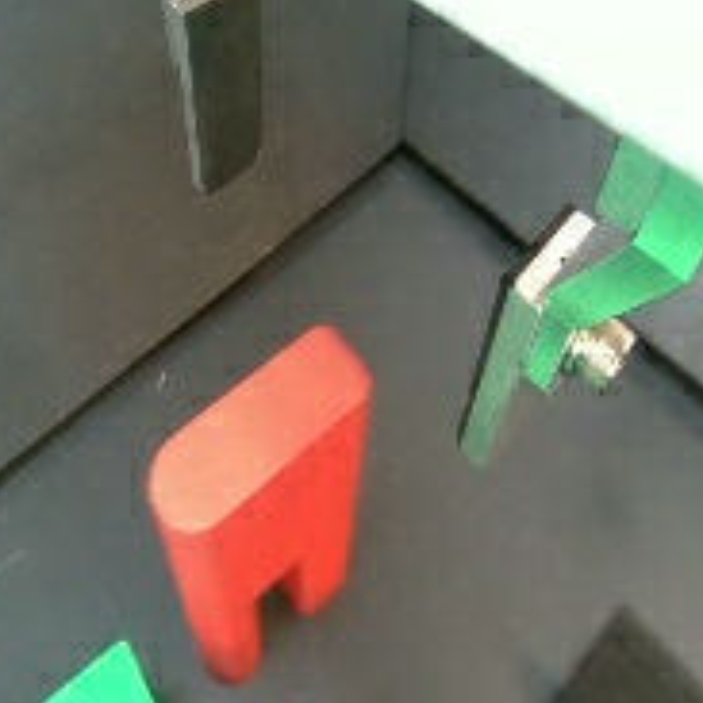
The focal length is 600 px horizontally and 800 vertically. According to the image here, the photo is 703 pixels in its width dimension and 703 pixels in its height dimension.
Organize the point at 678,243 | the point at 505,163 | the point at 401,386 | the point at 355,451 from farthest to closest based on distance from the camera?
the point at 505,163
the point at 401,386
the point at 355,451
the point at 678,243

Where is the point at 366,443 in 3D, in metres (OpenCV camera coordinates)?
(0.007, 0.032, 0.280)

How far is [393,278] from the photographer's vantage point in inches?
13.06

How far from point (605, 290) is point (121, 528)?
21.2cm

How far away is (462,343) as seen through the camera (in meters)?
0.313

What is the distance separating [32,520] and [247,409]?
14.5 cm

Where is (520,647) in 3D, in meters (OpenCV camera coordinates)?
(0.067, 0.088, 0.239)

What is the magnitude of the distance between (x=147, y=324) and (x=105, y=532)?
0.078 metres

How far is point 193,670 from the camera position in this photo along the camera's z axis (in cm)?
22.4

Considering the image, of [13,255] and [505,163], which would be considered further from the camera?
[505,163]

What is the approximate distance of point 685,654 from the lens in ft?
0.797

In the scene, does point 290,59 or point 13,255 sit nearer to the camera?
point 13,255

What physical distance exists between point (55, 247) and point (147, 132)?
0.197 ft

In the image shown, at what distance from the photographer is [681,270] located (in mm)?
98

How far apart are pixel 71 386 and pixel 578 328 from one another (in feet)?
0.750

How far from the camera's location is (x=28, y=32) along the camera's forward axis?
253 mm

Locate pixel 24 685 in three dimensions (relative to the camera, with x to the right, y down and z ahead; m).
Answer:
(-0.125, 0.096, 0.216)

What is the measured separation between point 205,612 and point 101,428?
0.123 metres

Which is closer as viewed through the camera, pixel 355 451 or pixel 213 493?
pixel 213 493

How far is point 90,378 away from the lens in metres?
0.270

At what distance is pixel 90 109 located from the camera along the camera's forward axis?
0.268 meters

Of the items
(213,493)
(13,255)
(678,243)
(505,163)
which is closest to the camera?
(678,243)

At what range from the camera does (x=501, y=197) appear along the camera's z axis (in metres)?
0.345
